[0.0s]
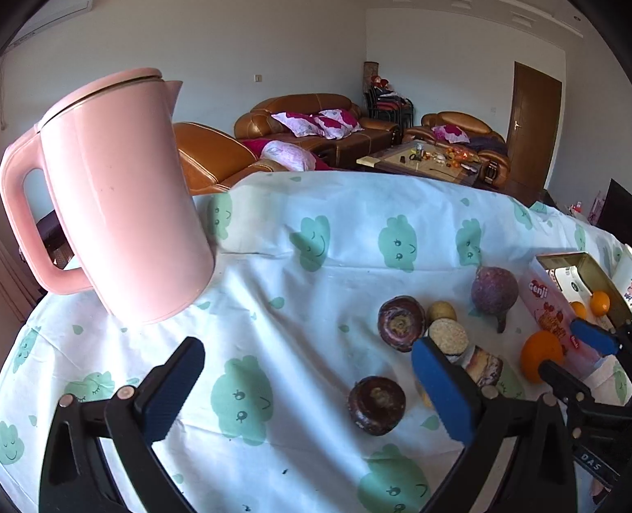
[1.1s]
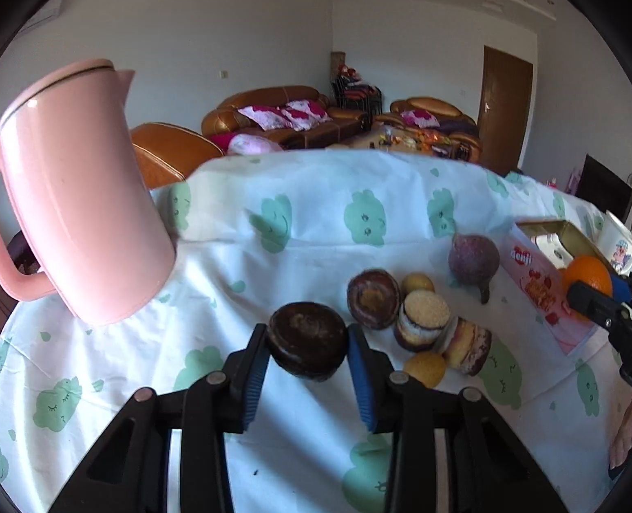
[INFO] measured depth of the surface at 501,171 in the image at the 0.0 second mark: 7.9 feet.
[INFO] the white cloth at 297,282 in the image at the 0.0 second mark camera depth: 0.7 feet.
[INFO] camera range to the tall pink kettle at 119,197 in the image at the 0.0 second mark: 0.5 feet.
